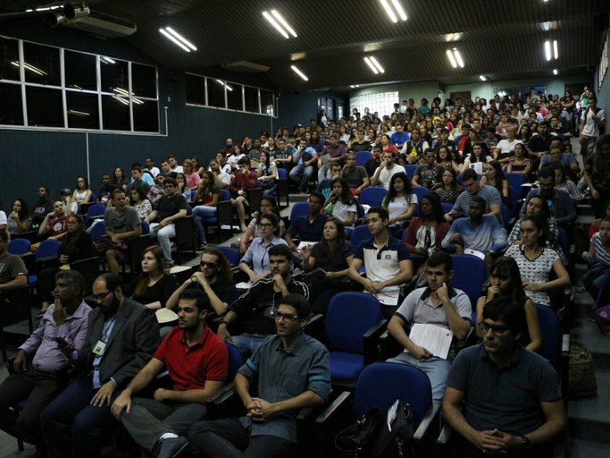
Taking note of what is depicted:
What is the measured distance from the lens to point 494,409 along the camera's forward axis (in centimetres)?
236

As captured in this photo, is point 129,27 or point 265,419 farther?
point 129,27

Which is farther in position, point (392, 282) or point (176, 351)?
point (392, 282)

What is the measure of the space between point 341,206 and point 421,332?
10.1 ft

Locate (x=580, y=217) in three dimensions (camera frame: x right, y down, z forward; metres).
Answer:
(3.11, -0.13, 6.07)

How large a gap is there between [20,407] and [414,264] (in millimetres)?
3172

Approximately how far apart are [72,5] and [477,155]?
21.0 ft

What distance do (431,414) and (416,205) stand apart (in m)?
3.69

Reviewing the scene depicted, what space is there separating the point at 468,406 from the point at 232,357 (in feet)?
4.26

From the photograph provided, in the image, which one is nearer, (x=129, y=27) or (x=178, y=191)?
(x=178, y=191)

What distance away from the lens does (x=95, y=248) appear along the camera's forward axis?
5648 millimetres

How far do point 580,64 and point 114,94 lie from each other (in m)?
11.2

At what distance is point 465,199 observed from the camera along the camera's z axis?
5.47 metres

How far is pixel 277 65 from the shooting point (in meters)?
15.4

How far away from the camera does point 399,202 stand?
5.87 metres

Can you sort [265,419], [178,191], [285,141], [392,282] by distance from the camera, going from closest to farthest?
[265,419] < [392,282] < [178,191] < [285,141]

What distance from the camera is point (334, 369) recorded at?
3170mm

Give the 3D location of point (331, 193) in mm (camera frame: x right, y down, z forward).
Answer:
(319, -420, 6356)

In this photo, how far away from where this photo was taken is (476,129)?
1061 centimetres

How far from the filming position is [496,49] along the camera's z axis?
13.7 meters

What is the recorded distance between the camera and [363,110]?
69.8 ft

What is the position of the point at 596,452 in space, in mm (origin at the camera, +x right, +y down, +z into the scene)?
(1543, 1181, 2844)

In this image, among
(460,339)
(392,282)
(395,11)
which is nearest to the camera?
(460,339)
